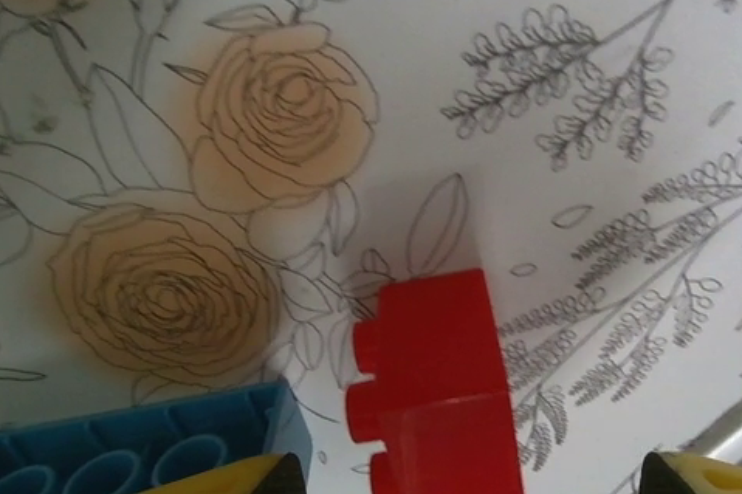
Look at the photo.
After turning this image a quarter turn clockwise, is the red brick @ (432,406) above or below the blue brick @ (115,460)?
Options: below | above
below

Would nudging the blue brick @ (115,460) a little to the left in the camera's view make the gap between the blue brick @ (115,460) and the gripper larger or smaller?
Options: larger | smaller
larger

